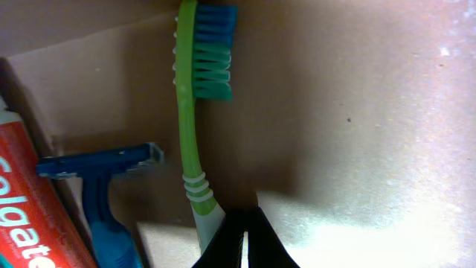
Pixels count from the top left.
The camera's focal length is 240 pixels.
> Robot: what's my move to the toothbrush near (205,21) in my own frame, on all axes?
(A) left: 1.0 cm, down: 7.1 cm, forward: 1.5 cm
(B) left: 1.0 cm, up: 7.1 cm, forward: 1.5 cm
(B) left: 1.0 cm, up: 7.1 cm, forward: 1.5 cm
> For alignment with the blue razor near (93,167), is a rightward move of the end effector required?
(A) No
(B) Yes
(A) No
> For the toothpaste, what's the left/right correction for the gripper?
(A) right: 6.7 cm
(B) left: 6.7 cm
(B) left: 6.7 cm
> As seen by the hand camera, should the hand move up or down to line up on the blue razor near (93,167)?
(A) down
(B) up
(B) up
